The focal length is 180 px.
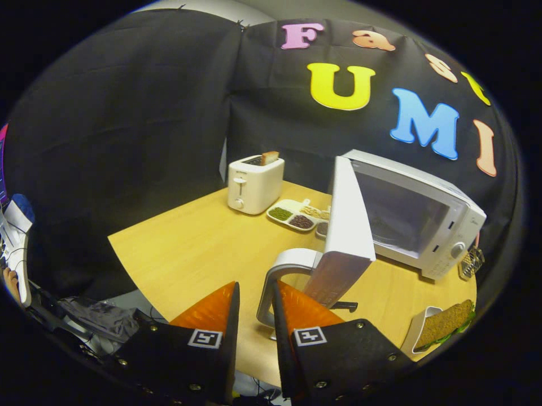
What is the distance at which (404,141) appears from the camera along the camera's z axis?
60.6cm

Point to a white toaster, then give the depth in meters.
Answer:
[254, 183], 0.538 meters

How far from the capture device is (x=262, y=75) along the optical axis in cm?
78.4

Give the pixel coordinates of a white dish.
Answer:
(301, 215)

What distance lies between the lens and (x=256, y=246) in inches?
17.83

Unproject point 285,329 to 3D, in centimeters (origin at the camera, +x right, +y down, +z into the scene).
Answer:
(1.0, 7.4, 7.4)

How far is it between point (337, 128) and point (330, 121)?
0.166 ft

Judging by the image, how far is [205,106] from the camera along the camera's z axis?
2.634ft

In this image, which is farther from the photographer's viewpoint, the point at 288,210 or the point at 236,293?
the point at 288,210

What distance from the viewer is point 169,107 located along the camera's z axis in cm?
64.9

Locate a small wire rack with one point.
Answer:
(471, 263)

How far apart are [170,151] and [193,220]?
0.483 metres

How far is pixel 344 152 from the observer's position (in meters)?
0.785

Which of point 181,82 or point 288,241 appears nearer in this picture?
point 288,241

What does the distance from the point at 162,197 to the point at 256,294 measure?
77.2cm

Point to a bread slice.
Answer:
(270,157)

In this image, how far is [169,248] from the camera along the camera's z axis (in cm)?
40.0

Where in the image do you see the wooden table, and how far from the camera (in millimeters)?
(194, 248), 417 millimeters

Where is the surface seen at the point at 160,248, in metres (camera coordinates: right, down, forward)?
(-0.279, 0.131, 0.394)

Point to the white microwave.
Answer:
(419, 217)

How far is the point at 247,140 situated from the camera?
1.010 meters

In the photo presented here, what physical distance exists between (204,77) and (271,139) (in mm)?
547

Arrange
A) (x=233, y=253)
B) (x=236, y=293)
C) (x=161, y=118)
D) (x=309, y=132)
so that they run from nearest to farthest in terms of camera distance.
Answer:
(x=236, y=293), (x=233, y=253), (x=161, y=118), (x=309, y=132)
